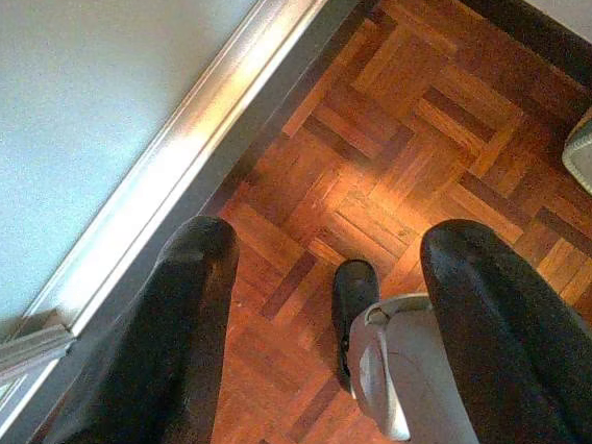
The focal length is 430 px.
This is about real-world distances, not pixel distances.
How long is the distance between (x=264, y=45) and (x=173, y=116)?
0.14 metres

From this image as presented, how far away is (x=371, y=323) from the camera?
33.3 cm

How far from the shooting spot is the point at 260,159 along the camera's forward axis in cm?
65.5

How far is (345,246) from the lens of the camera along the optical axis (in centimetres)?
65.4

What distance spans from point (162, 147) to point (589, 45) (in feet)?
1.97

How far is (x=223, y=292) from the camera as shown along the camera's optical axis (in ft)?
0.28

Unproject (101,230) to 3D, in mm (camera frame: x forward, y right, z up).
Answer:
(508, -231, -10)

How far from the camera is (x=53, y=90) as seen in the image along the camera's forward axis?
312 mm

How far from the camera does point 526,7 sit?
23.76 inches

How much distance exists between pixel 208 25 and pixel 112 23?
0.15 meters

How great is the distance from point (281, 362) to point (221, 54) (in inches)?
17.35

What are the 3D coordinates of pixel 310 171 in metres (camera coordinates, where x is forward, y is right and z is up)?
(0.660, 0.022, 0.079)

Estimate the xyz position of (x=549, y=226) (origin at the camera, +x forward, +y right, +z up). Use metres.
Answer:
(0.639, 0.387, -0.007)

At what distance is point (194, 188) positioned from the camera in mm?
546

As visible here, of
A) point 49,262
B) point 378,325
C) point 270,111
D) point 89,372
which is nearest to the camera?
point 89,372

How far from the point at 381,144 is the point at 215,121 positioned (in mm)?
271

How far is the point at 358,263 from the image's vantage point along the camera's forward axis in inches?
25.30

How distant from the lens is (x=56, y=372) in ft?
1.79

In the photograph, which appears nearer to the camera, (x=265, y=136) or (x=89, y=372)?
(x=89, y=372)

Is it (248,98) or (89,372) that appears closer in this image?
(89,372)

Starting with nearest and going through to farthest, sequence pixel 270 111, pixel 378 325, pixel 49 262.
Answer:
pixel 378 325 → pixel 49 262 → pixel 270 111

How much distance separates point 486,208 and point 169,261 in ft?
2.13
